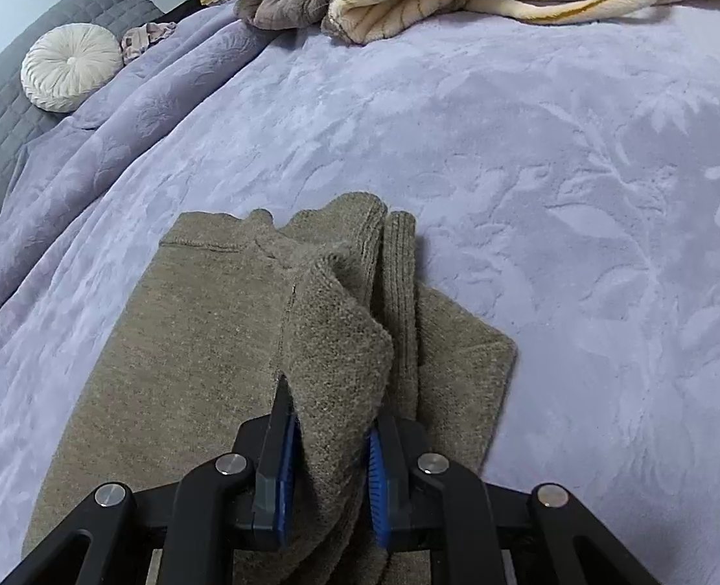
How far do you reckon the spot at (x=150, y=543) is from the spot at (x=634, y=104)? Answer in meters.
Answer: Approximately 0.246 meters.
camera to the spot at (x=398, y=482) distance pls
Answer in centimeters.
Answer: Approximately 7.5 centimeters.
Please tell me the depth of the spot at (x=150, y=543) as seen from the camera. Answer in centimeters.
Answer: Approximately 6.1 centimeters.
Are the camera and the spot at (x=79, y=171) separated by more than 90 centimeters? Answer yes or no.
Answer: No.
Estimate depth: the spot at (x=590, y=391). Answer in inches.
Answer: Approximately 4.6 inches.
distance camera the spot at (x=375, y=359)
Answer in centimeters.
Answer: Approximately 11.4 centimeters.
